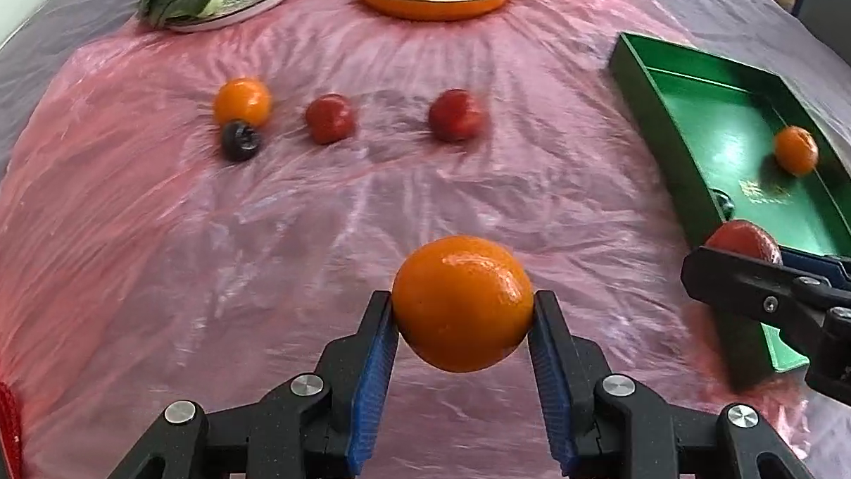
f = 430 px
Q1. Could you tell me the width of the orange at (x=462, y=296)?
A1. About 3.5 centimeters across.

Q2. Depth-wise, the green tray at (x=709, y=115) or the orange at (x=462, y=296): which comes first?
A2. The closer one is the orange.

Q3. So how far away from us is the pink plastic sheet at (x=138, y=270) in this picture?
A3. Close to 18.3 centimeters.

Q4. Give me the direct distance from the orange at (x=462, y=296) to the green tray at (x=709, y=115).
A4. Straight line: 33.6 centimeters.

